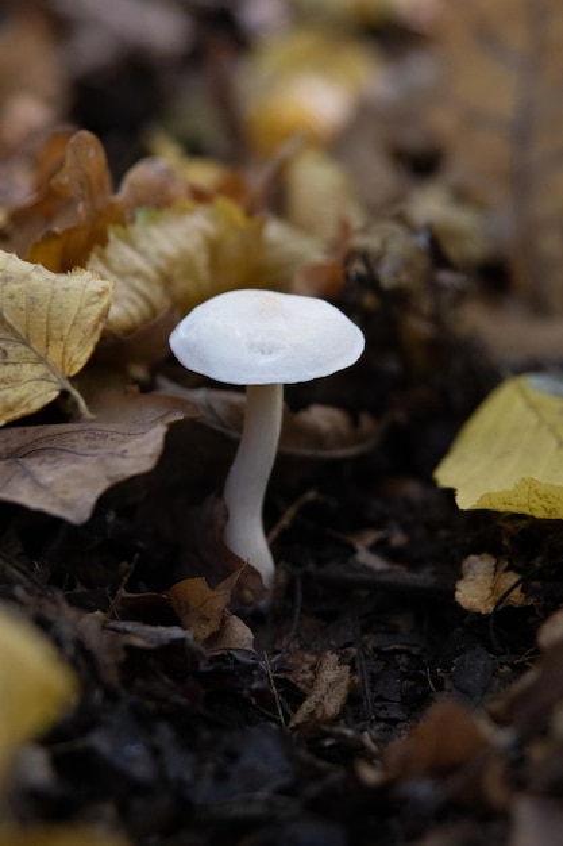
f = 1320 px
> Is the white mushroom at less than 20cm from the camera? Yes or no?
No.
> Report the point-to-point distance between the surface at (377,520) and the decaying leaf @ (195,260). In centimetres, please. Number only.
7.4
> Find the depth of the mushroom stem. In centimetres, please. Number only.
27.9
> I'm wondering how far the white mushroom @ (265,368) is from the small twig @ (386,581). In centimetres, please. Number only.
6.3
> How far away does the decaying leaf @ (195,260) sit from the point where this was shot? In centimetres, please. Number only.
30.5
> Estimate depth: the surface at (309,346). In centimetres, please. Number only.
24.8
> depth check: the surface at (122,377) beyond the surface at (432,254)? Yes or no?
No.
